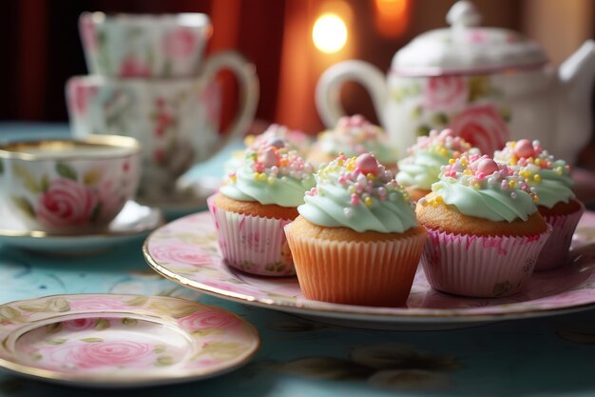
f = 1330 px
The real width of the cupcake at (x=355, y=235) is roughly 2.8 in.
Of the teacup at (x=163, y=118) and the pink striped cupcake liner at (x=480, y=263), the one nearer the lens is the pink striped cupcake liner.
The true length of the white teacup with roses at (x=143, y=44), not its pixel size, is 3.2 in.
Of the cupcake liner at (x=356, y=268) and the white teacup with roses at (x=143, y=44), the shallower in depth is the cupcake liner.
